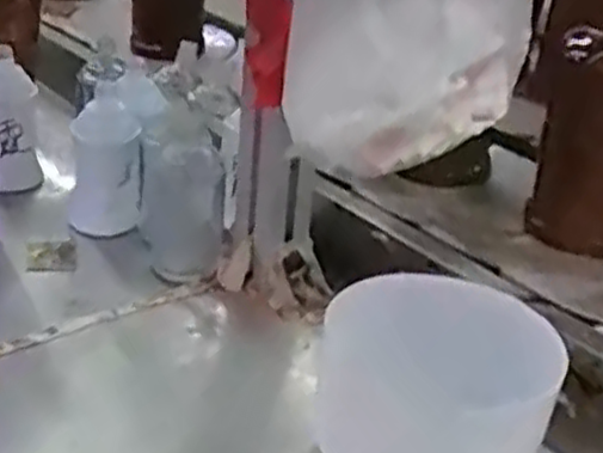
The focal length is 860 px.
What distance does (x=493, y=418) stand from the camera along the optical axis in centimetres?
44.3

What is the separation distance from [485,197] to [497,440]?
32.1cm

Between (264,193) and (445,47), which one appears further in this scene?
(264,193)

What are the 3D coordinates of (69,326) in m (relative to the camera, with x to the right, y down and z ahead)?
(-0.161, 0.069, 0.577)

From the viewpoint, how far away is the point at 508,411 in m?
0.442

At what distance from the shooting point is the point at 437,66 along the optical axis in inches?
18.15

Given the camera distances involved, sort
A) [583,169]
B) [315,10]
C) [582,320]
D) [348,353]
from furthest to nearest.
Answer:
[583,169] → [582,320] → [348,353] → [315,10]

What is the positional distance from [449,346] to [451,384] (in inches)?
0.81

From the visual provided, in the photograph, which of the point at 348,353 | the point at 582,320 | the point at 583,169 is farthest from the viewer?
the point at 583,169

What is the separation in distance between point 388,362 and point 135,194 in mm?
287

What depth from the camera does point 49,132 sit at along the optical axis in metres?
0.739

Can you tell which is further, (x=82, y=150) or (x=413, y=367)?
(x=82, y=150)

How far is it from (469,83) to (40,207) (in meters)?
0.395

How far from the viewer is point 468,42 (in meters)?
0.466

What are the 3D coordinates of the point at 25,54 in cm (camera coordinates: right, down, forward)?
(-26.3, -16.5, 80.0)

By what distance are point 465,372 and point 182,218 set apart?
262 mm

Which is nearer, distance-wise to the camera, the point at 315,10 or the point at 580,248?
the point at 315,10

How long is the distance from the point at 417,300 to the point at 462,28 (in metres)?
0.143

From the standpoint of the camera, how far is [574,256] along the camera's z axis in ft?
2.205

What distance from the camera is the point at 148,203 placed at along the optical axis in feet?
2.169

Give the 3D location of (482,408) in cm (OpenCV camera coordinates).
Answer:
(9.0, 9.2, 44.5)

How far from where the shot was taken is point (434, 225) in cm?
68.4

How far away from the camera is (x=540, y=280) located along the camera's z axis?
63.1 centimetres
